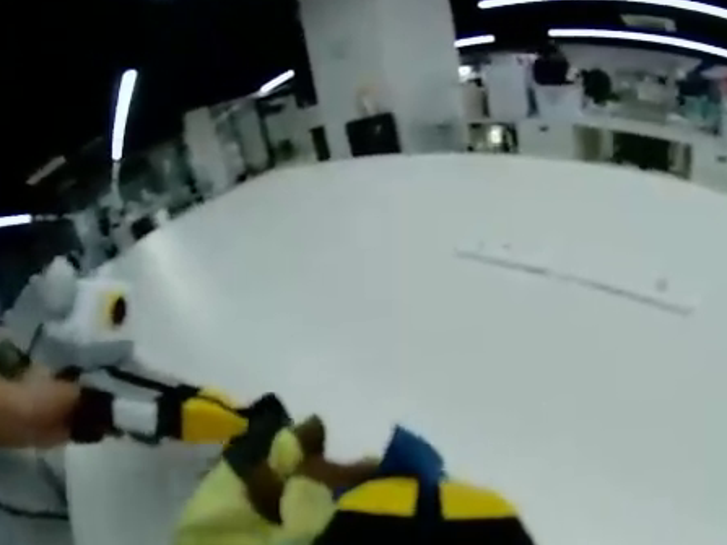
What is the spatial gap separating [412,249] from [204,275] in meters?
0.411

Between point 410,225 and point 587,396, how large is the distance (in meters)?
0.407

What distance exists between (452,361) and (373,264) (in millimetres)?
220

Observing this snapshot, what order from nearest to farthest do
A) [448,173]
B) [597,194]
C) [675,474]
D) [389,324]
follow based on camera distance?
[675,474] < [389,324] < [597,194] < [448,173]

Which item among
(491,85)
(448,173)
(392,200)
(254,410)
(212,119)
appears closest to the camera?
(254,410)

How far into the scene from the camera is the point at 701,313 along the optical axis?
0.700 feet

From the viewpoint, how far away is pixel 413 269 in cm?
42.0

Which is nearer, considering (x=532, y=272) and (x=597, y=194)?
(x=532, y=272)

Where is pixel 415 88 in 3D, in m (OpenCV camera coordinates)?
(0.371, -1.567, 2.560)

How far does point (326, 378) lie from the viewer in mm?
287

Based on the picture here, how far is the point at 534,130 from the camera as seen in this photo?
190.8cm

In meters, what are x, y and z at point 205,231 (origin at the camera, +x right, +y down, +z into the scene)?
(-0.491, -0.136, 0.974)

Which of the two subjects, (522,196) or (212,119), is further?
(212,119)

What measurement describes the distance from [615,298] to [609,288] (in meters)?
0.018

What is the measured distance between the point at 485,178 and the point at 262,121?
6.094m

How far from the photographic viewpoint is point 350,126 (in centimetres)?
263.3

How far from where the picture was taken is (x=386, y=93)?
248.9cm

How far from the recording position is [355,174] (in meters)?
1.076

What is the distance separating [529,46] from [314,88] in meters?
3.912

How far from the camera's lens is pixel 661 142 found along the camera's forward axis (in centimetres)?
192.4

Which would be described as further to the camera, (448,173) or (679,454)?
(448,173)

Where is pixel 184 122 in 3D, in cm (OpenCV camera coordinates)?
(-316.8, -264.9, 493.3)

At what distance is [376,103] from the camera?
2592 mm
